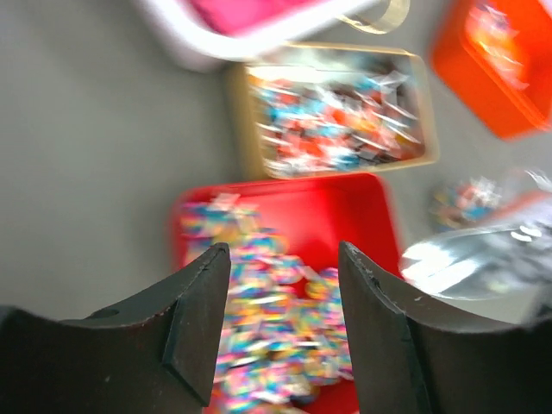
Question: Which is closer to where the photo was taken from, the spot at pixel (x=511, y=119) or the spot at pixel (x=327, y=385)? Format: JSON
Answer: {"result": "spot at pixel (x=327, y=385)"}

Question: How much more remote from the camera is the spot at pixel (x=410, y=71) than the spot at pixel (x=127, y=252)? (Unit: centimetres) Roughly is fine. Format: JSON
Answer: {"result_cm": 12}

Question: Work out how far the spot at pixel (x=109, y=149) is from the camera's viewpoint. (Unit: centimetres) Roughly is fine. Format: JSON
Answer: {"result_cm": 26}

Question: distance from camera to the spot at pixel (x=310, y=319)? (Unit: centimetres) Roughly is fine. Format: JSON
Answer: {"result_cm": 29}

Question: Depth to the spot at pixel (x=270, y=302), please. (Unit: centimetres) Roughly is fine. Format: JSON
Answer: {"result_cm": 28}

